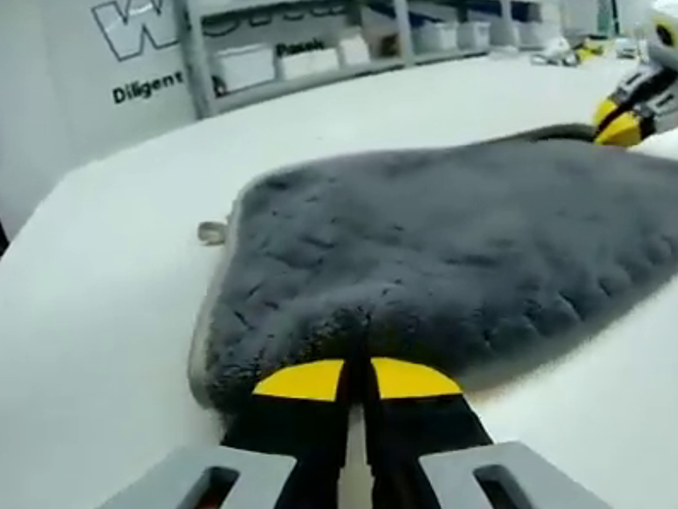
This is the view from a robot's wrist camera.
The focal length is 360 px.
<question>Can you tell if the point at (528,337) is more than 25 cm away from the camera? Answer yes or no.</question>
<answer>No</answer>
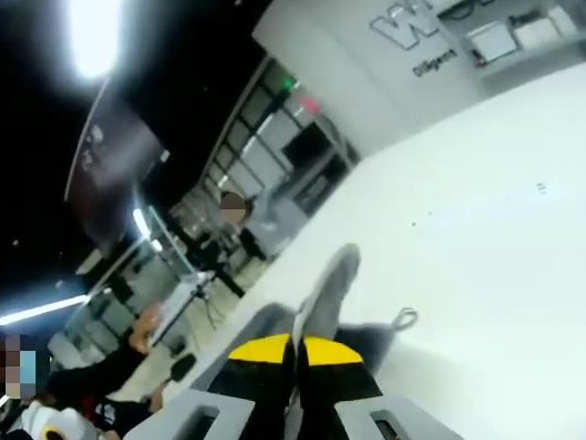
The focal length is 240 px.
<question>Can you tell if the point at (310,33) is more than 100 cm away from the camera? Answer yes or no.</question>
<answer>Yes</answer>
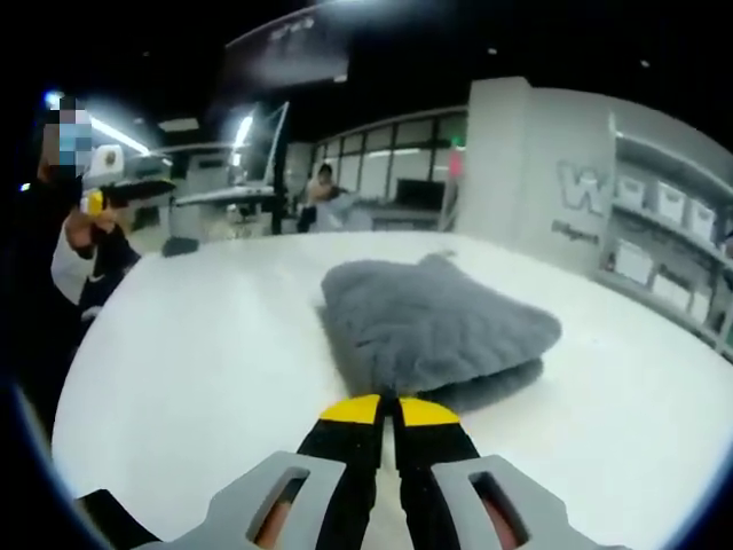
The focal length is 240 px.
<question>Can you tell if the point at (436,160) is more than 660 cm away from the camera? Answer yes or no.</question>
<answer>No</answer>
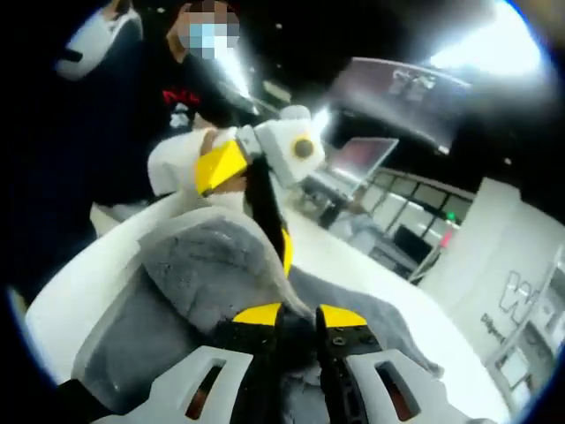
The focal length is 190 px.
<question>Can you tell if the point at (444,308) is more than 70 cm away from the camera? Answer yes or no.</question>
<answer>Yes</answer>
